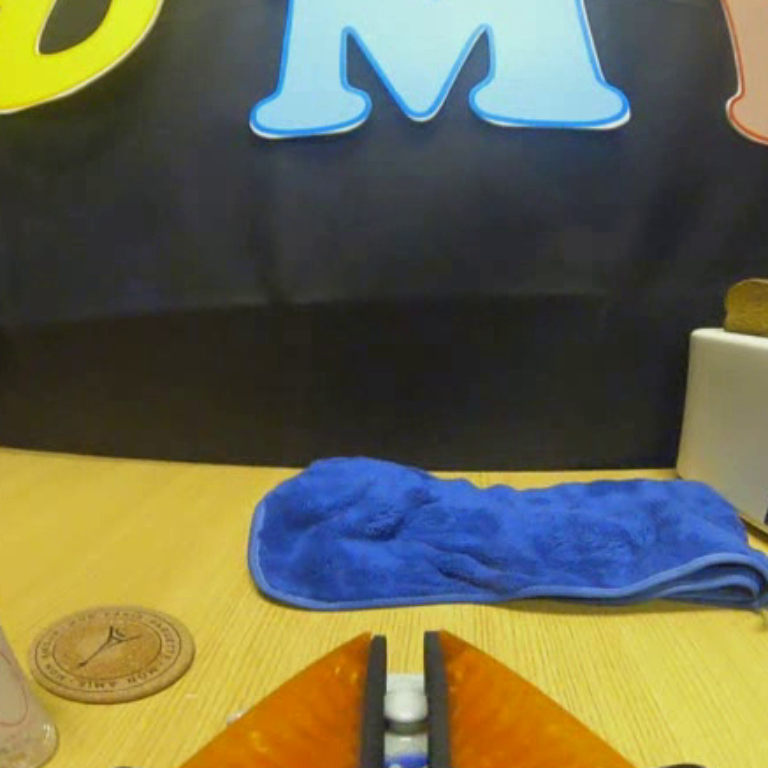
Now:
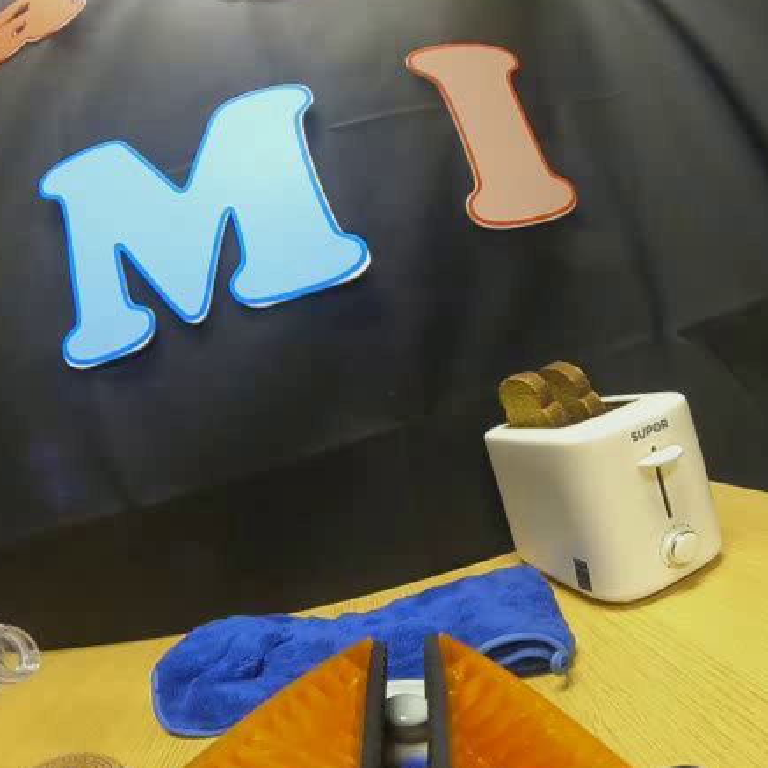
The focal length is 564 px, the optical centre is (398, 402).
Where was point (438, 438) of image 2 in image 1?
[638, 323]
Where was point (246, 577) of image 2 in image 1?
[375, 419]
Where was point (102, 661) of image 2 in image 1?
[184, 483]
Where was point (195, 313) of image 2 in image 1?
[422, 111]
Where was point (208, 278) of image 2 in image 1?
[445, 81]
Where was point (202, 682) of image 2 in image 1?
[323, 533]
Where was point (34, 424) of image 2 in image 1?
[187, 188]
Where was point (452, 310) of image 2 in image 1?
[691, 200]
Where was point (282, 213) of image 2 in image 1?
[541, 46]
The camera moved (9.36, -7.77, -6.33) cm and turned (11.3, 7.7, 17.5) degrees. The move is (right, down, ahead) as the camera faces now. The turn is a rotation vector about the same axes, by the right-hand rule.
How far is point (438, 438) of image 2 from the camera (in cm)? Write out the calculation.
Match in image 1: (638, 323)
Lens distortion: too large to triangulate
Depth by eye ~ 58.5 cm
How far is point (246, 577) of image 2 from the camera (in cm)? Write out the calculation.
Match in image 1: (375, 419)
Lens distortion: too large to triangulate
Depth by eye ~ 55.4 cm
